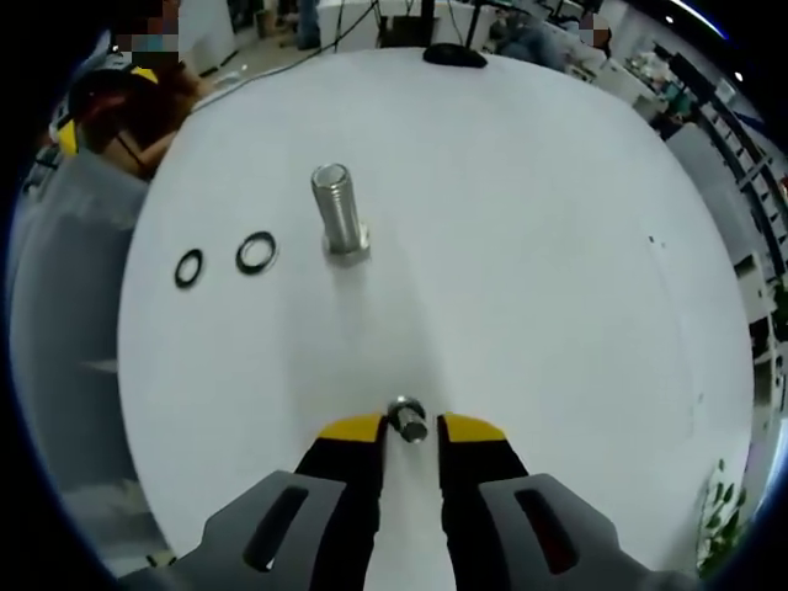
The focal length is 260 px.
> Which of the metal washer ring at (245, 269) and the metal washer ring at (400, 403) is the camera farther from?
My answer is the metal washer ring at (245, 269).
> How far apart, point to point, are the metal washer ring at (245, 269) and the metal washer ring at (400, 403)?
Best guess: 14 cm.
